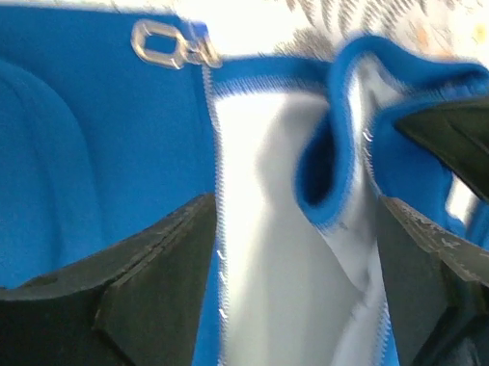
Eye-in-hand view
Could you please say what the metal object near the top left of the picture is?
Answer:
It appears to be a zipper slider with a metal pull tab.
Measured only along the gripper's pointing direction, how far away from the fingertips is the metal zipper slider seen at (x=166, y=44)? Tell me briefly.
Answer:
Approx. 9.4 centimeters.
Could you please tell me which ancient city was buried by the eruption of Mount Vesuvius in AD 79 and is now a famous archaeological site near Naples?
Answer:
That city was Pompeii, though nearby Herculaneum was buried as well.
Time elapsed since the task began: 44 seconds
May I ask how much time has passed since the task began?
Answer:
44 seconds
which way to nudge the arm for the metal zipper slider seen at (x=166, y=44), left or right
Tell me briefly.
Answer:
Left, judging by the image.
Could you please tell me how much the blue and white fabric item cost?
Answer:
I'm sorry, but the photo doesn't show what it cost.
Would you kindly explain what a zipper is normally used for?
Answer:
A zipper is normally used to fasten and unfasten two edges of fabric, such as on a bag or a jacket.
